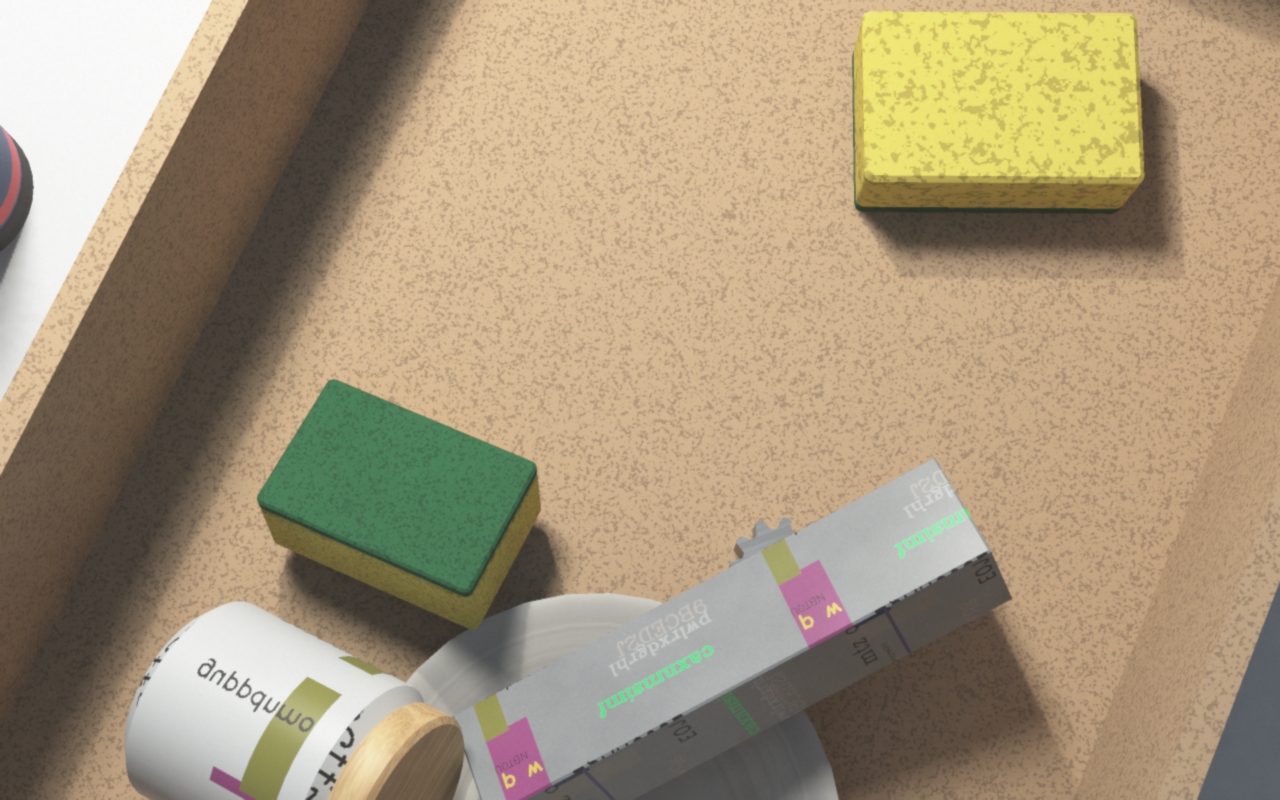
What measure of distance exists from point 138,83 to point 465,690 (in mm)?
281

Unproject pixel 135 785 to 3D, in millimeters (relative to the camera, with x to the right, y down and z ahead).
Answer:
(-173, 132, 643)

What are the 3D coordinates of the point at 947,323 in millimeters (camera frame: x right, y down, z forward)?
(120, -30, 736)

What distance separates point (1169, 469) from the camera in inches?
28.49

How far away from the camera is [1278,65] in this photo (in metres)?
0.757

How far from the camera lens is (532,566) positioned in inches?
28.24

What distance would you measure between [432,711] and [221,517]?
0.460 feet

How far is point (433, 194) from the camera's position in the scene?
74.7cm

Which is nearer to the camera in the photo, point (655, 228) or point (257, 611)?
point (257, 611)

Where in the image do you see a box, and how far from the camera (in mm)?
(739,649), 642 mm

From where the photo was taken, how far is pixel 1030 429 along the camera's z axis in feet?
2.385

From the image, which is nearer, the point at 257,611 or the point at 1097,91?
the point at 257,611

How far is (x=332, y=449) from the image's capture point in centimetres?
68.2

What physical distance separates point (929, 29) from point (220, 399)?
30.8cm

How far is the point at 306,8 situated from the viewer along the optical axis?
69.7 centimetres

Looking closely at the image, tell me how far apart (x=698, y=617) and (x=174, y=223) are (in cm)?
23.0

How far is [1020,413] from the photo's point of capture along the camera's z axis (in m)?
0.728

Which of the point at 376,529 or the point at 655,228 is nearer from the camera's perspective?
the point at 376,529
